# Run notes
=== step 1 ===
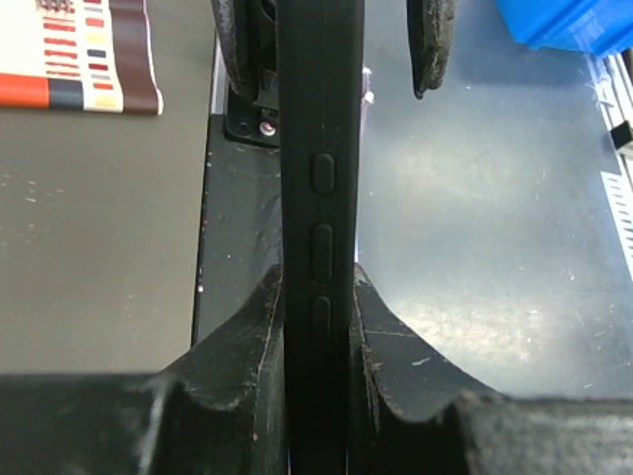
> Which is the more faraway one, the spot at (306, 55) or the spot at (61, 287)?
The spot at (61, 287)
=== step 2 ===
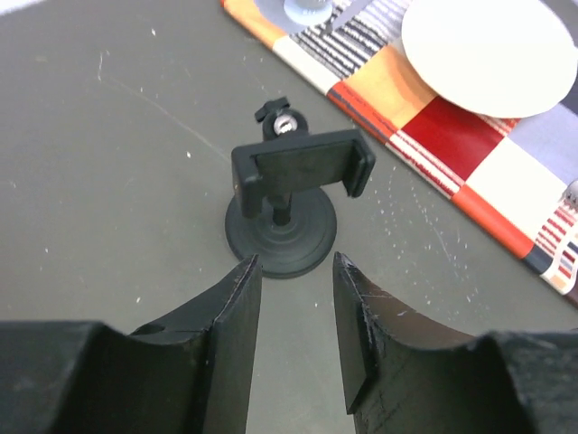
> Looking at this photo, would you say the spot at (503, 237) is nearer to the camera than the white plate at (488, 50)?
Yes
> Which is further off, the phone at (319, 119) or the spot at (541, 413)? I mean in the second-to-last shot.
The phone at (319, 119)
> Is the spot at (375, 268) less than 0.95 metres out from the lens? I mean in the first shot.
Yes
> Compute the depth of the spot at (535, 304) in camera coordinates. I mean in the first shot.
Around 0.53 metres
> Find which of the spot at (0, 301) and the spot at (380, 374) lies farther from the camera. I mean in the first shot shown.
The spot at (0, 301)
